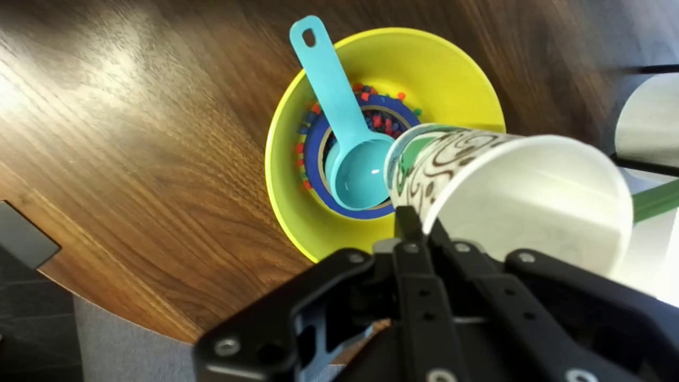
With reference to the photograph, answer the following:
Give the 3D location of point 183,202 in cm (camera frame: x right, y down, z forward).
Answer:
(-12.4, 0.7, 30.4)

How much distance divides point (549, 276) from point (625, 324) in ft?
0.07

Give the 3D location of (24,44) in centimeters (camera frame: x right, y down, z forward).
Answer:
(-20.8, -9.7, 25.6)

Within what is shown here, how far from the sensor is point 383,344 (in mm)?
88

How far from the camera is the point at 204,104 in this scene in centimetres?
29.1

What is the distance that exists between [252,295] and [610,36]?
16.12 inches

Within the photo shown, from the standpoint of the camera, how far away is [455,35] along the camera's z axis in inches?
12.95

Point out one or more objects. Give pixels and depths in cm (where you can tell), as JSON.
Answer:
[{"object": "blue ring", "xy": [317, 154]}, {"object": "bowl", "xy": [447, 79], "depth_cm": 29.0}, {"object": "turquoise scoop", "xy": [361, 172], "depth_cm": 29.3}]

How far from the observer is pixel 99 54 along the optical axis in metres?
0.27

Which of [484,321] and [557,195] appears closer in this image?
[484,321]

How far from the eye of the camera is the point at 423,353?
7.4cm

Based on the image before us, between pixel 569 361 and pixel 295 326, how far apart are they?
0.06 meters

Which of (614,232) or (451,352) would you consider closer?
(451,352)

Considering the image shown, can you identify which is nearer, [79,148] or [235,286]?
[79,148]

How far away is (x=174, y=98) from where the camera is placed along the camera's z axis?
0.28m

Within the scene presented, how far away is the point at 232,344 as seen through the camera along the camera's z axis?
85 mm

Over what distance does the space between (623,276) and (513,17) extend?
32.6 centimetres

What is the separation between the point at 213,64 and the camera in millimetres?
286
